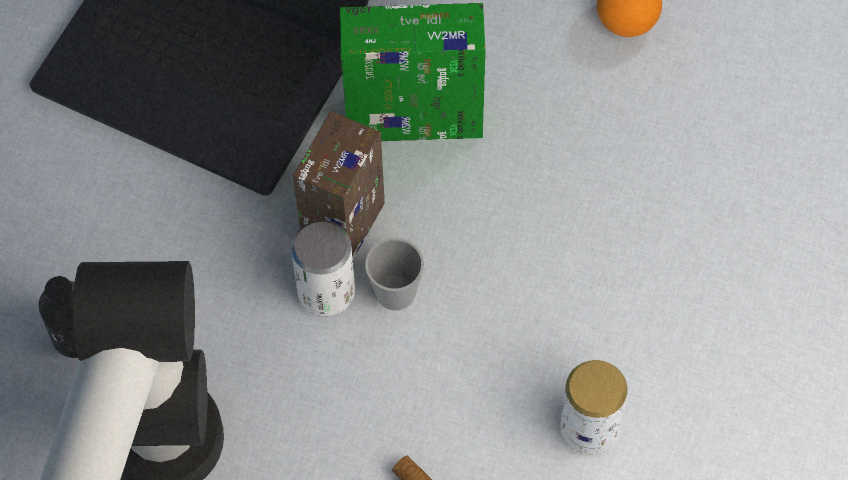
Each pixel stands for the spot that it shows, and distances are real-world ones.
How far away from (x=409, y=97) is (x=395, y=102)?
0.019 metres

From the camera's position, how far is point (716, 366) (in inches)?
97.17

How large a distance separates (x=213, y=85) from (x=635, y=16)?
50.9 centimetres

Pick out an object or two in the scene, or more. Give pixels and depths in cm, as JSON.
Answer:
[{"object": "box", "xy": [415, 69], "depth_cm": 244.7}, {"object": "cup", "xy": [395, 272], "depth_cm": 251.2}]

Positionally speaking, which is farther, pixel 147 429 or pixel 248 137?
pixel 248 137

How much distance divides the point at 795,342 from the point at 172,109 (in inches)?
30.67

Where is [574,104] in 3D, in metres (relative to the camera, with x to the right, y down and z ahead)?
(0.180, -0.162, 2.617)

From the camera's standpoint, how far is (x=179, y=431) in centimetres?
228.3

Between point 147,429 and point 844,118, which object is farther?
point 844,118

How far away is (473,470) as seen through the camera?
241.7 centimetres

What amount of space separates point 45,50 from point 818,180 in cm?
93.9

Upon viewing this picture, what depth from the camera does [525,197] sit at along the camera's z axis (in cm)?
256.3

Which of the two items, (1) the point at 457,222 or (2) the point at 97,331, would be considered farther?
(1) the point at 457,222

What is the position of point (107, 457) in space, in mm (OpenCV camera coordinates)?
(-316, 217, 2190)

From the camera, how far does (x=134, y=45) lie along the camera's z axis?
2.644 metres

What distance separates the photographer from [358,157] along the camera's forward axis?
239.0cm

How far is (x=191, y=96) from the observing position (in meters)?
2.612

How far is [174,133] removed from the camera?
2.591m
